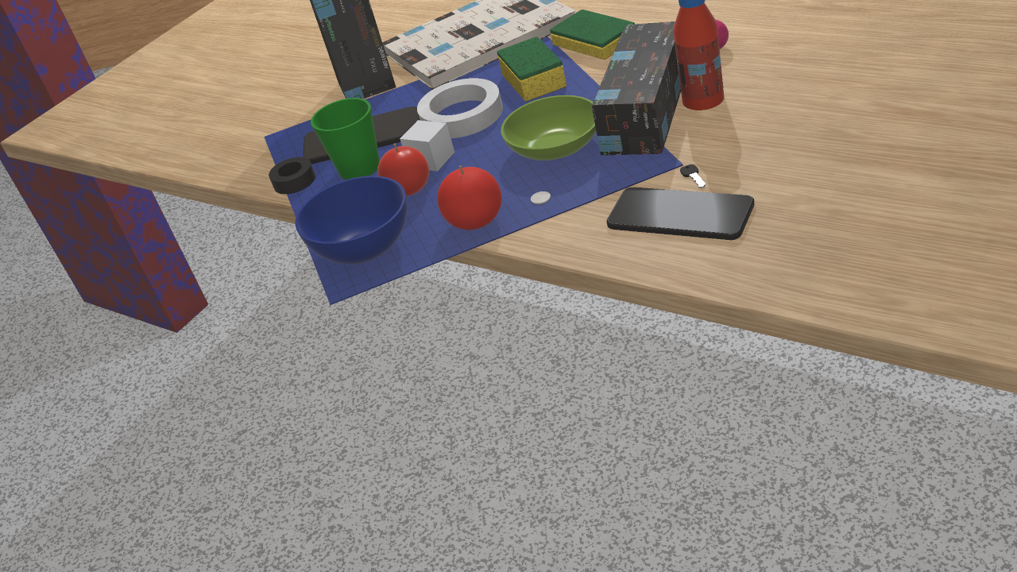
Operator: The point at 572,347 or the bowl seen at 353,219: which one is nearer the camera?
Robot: the bowl seen at 353,219
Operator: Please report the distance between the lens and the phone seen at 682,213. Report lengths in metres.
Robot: 1.14m
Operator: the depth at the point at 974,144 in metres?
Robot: 1.13m
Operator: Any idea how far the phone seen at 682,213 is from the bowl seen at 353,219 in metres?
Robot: 0.38m
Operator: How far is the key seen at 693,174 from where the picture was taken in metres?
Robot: 1.20m
